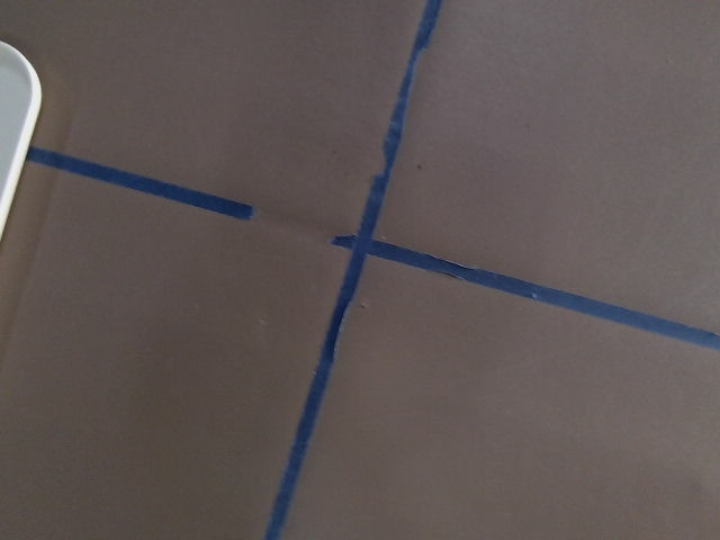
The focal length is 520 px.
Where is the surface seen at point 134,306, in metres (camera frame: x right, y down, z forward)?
(-0.144, 0.024, 0.330)

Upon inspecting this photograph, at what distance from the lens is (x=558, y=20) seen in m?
0.332

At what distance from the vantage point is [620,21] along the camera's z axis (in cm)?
33.1

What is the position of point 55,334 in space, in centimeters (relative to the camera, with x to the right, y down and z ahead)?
(-19.4, 4.2, 33.0)

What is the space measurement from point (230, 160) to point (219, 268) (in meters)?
0.069

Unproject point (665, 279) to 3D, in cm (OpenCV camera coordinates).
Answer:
(19.2, 0.7, 32.8)

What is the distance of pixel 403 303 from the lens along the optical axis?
328 mm

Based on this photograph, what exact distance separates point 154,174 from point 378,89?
0.153 metres

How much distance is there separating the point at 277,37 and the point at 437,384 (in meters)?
0.243

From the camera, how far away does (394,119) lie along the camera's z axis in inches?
13.03

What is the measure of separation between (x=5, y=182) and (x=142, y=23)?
134 mm

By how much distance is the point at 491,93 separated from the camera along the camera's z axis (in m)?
0.331

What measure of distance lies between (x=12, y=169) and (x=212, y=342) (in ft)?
0.552

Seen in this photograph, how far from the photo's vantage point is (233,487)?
327 mm

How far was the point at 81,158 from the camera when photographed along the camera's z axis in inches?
13.09

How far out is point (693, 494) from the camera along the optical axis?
32.5cm

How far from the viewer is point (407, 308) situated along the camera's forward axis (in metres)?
0.328
